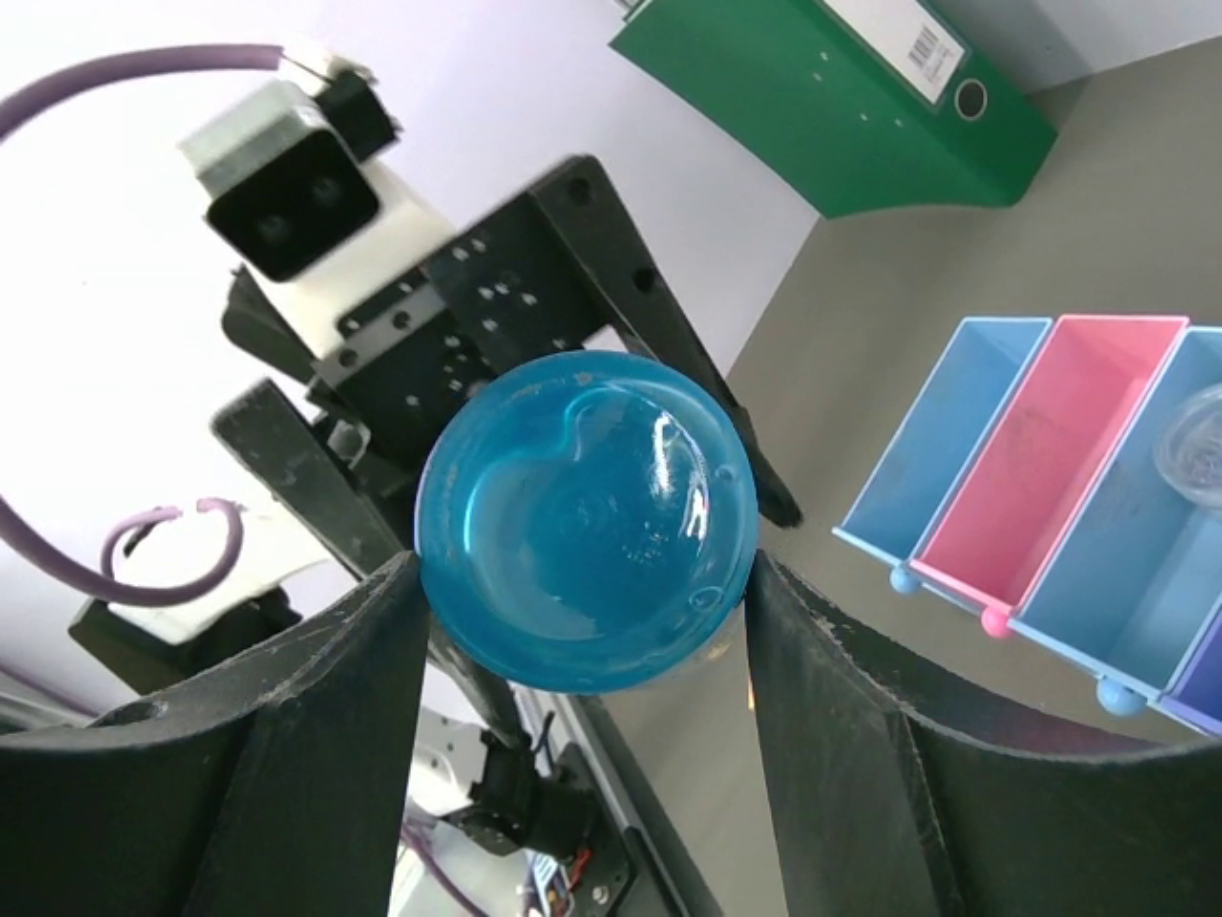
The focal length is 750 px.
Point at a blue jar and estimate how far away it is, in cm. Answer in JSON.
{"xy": [587, 514], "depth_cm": 14.0}
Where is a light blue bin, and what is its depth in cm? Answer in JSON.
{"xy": [892, 516], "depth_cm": 50.2}
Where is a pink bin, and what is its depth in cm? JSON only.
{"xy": [1079, 396], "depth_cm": 43.2}
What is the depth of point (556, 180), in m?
0.217
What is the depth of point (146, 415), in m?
0.819
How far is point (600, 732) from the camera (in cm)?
77.0
